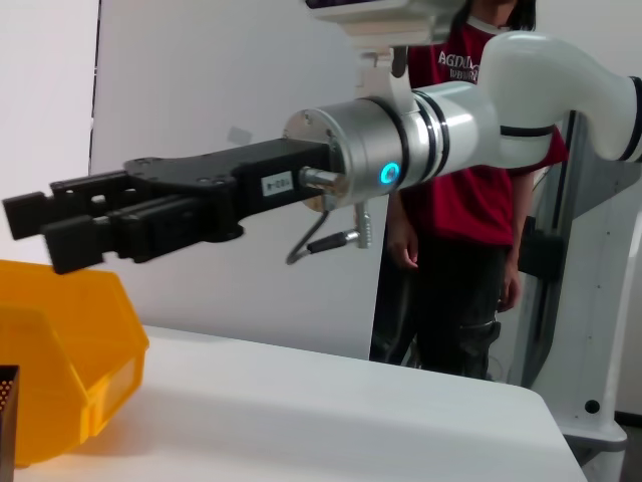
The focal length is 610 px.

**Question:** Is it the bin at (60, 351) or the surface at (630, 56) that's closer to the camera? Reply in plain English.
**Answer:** The bin at (60, 351) and the surface at (630, 56) differ in depth, and the closer of them is the bin at (60, 351).

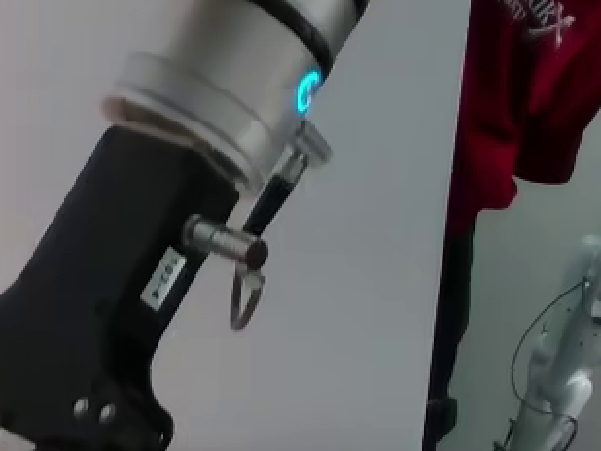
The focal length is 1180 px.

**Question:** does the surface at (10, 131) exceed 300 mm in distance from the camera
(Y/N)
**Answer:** Y

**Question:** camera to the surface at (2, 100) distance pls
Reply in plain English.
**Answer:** By my estimate, the surface at (2, 100) is 811 mm from the camera.

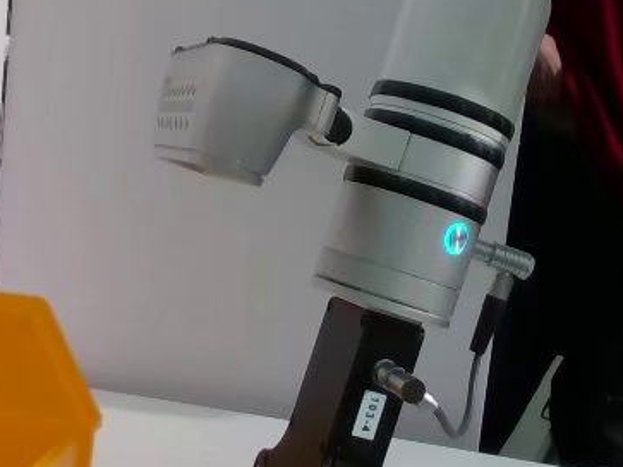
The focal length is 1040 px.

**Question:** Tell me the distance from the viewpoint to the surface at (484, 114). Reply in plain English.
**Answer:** The camera is separated from the surface at (484, 114) by 385 mm.

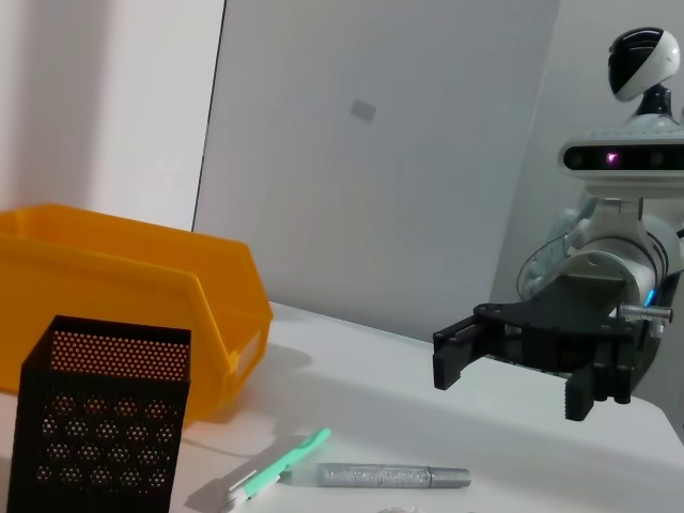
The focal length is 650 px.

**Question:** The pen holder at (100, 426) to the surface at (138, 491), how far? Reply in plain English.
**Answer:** The distance from the pen holder at (100, 426) to the surface at (138, 491) is 36 mm.

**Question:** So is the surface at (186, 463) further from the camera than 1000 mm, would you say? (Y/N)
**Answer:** N

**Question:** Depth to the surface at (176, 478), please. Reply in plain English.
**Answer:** Measured from the camera, the surface at (176, 478) is 414 mm away.

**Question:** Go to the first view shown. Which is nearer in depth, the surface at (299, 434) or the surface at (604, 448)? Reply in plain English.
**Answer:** Of the surface at (299, 434) and the surface at (604, 448), the one in front from the camera's view is the surface at (299, 434).

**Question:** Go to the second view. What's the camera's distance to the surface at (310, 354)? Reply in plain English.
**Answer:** The distance from the camera to the surface at (310, 354) comes out to 801 mm.

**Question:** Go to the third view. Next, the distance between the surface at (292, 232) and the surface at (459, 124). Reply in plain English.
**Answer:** The segment joining the surface at (292, 232) and the surface at (459, 124) has a length of 440 mm.

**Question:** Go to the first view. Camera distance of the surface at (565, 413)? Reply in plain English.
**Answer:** Along the camera's viewing axis, the surface at (565, 413) is 1948 mm out.

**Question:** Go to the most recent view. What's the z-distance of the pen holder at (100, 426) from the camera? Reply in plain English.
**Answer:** The distance from the camera to the pen holder at (100, 426) is 294 mm.

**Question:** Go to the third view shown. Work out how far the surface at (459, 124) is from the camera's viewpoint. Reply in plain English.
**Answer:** The surface at (459, 124) has a depth from the camera of 380 mm.

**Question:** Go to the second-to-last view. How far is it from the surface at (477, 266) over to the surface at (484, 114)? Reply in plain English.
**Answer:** Going straight from the surface at (477, 266) to the surface at (484, 114) covers 426 mm.

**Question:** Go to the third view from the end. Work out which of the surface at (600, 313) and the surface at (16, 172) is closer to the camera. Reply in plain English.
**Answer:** From the camera's viewpoint, the closer of the surface at (600, 313) and the surface at (16, 172) is the surface at (16, 172).

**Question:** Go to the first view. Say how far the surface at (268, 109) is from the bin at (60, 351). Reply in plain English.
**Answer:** The distance from the surface at (268, 109) to the bin at (60, 351) is 470 mm.

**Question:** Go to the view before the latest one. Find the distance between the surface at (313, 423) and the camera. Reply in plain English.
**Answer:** Measured from the camera, the surface at (313, 423) is 381 mm away.

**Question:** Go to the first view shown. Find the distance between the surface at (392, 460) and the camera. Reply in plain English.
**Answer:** Along the camera's viewing axis, the surface at (392, 460) is 508 mm out.

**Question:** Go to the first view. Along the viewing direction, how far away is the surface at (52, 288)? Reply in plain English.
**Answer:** The distance between the lens and the surface at (52, 288) is 529 mm.

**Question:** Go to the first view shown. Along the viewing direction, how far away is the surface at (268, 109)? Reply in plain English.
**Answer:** The estimated depth of the surface at (268, 109) from the camera is 792 mm.

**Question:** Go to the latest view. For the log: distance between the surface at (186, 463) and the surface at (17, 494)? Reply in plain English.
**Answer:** The surface at (17, 494) lies at a distance from the surface at (186, 463) of about 150 mm.

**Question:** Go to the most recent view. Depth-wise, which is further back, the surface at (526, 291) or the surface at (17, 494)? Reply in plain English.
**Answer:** Out of the surface at (526, 291) and the surface at (17, 494), the one further from the camera is the surface at (526, 291).

